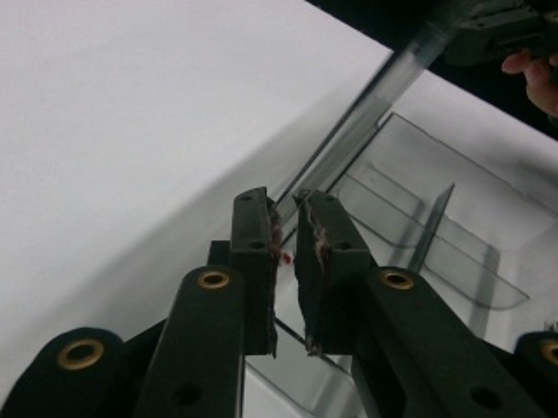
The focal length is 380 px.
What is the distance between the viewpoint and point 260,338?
3.10 inches

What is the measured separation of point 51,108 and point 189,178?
97 millimetres

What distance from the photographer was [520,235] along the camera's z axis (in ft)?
0.90

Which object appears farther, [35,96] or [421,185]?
[421,185]

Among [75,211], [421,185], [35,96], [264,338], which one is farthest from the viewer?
[421,185]

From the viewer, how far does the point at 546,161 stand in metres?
0.39

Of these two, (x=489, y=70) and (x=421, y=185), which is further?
(x=489, y=70)

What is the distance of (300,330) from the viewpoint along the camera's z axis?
182 millimetres

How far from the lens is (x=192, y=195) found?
215mm

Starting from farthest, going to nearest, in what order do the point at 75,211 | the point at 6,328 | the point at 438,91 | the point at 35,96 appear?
1. the point at 438,91
2. the point at 35,96
3. the point at 75,211
4. the point at 6,328

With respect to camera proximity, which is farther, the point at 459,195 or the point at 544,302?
the point at 459,195

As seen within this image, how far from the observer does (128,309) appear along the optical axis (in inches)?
6.38

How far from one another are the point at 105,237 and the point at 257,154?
0.382 ft

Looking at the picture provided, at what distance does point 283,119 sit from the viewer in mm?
293

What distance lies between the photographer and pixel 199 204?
21.3 centimetres

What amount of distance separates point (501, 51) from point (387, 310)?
0.710 feet

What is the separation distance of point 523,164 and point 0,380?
424mm

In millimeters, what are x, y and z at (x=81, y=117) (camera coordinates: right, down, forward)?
(-123, -57, 225)

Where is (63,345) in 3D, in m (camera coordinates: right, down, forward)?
(-0.033, 0.021, 0.055)

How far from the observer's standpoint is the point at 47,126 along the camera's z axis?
212 millimetres

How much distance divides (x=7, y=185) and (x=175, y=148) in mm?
94

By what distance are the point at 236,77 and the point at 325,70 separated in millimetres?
102

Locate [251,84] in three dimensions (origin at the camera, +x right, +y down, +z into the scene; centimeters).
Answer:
(-2.3, -10.3, 31.2)
